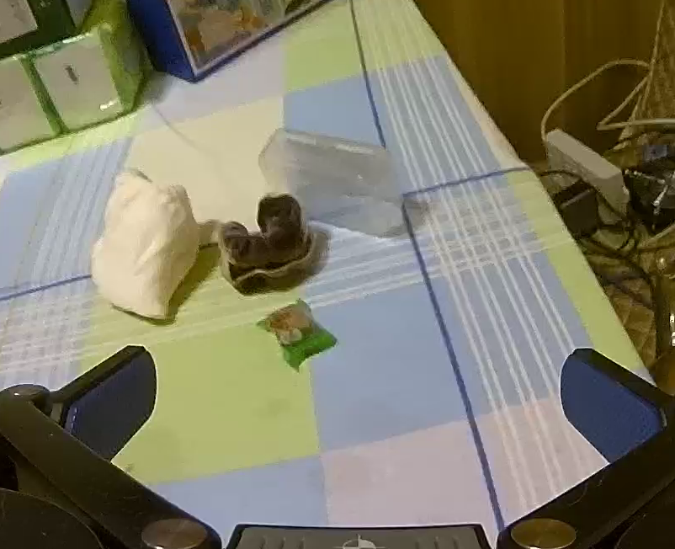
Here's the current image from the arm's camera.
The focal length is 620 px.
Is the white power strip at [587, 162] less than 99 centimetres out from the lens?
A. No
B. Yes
B

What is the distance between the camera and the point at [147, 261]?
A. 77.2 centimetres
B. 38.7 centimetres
B

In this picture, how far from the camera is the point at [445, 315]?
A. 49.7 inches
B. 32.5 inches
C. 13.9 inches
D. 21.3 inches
C

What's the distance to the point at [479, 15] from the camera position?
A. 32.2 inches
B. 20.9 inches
A

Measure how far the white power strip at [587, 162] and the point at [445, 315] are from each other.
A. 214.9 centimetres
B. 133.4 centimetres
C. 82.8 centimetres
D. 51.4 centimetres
D

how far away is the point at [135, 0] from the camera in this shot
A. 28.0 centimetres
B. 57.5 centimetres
B

